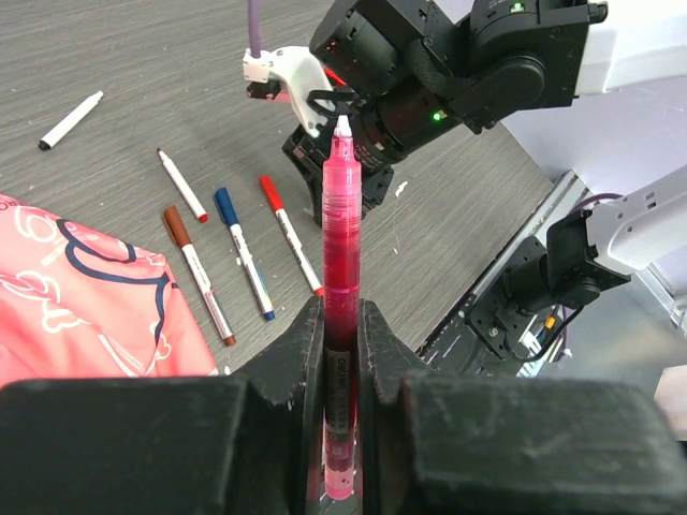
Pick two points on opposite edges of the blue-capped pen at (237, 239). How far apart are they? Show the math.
Actual span ≈ 14.0 cm
Endpoints: (218, 189), (269, 320)
Span in the image = √((269 - 218)² + (320 - 189)²) = 141 px
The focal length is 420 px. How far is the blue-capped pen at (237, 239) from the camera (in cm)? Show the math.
Distance = focal length · actual span / span in the image = 420 · 14.0 / 141 = 41.7 cm
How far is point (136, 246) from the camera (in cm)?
37.4
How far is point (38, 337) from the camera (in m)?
0.276
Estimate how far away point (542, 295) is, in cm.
50.1
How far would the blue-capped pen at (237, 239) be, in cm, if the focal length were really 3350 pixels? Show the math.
Distance = focal length · actual span / span in the image = 3350 · 14.0 / 141 = 332.6 cm
